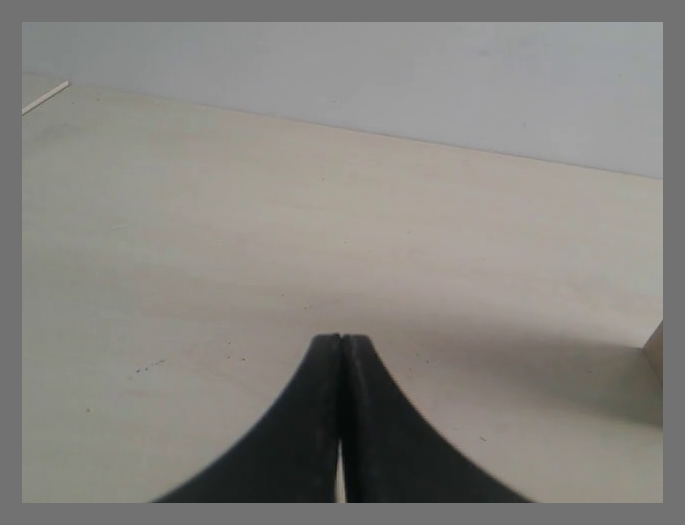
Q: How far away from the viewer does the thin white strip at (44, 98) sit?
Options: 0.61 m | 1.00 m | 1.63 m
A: 0.61 m
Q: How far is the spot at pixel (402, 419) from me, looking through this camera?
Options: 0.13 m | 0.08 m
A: 0.08 m
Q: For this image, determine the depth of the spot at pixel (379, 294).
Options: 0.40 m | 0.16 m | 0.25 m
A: 0.40 m
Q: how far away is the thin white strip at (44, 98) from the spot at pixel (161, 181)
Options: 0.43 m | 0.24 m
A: 0.24 m
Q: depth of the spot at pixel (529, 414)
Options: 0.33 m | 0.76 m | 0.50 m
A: 0.33 m
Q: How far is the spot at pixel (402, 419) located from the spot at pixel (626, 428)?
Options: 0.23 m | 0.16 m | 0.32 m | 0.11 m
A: 0.32 m
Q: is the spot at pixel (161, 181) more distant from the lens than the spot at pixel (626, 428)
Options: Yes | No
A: Yes
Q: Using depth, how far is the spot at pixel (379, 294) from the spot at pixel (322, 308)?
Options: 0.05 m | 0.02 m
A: 0.05 m
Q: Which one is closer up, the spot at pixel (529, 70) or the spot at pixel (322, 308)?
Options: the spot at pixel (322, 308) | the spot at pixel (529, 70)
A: the spot at pixel (322, 308)
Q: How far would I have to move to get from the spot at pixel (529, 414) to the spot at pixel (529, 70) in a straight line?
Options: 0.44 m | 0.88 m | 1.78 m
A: 0.44 m
